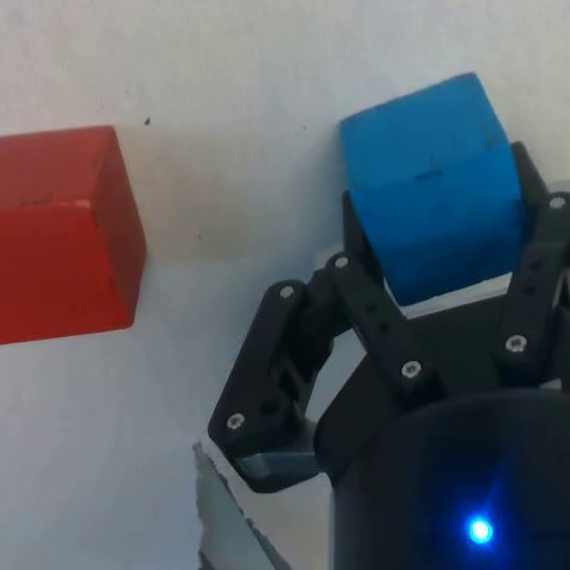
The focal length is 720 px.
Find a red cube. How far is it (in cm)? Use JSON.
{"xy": [58, 236], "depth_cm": 20.8}
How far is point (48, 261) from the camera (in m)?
0.213
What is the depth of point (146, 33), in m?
0.224
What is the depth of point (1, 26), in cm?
21.6
